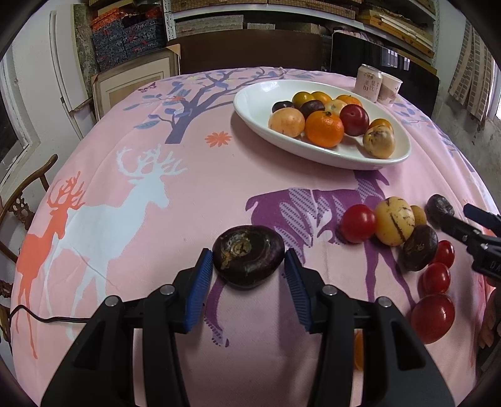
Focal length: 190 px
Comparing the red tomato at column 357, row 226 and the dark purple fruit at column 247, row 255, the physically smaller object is the red tomato.
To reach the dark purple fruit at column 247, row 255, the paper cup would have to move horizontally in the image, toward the left.
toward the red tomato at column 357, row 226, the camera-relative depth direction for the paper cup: closer
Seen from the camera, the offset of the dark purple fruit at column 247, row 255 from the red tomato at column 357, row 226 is 0.08 metres left, 0.01 metres down and 0.01 metres back.
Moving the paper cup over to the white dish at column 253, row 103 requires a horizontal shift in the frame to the left.
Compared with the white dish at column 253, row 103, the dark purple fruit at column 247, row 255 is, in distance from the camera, closer.
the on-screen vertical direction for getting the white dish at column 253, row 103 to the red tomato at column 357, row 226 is down
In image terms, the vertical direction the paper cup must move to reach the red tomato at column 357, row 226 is down.
